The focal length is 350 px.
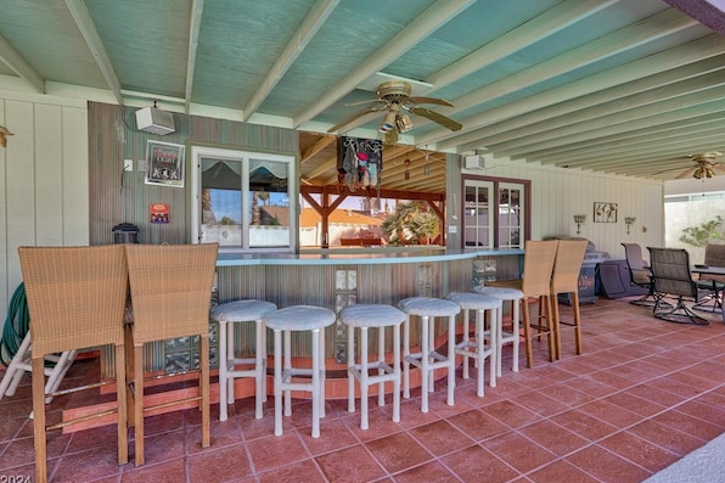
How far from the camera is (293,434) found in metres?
2.21

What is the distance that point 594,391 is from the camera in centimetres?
286

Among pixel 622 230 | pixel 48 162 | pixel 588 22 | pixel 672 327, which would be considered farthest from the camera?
pixel 622 230

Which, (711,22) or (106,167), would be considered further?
(106,167)

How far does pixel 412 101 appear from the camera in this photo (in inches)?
119

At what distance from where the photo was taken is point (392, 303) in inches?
118

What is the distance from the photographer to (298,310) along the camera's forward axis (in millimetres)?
2401

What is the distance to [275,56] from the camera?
2.75m

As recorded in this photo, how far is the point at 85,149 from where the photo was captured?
10.9 feet

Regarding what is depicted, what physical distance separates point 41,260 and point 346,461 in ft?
6.04

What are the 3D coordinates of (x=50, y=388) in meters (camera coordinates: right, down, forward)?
(-2.22, 1.05, 2.44)

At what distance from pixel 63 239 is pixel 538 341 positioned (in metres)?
5.23

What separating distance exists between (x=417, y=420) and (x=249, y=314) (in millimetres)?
1342

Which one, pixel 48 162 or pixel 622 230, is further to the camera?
pixel 622 230

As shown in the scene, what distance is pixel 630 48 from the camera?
2508 millimetres

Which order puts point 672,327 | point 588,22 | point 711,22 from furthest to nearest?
point 672,327 → point 588,22 → point 711,22

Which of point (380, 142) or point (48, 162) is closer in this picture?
point (48, 162)

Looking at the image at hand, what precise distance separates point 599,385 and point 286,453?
258 centimetres

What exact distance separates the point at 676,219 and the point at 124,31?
14.8 m

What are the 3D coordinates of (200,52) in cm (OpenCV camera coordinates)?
(-127, -147, 268)

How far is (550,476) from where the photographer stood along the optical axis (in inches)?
73.0

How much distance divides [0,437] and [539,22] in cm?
427

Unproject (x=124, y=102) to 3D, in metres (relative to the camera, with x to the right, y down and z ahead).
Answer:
(-2.39, -1.39, 3.43)
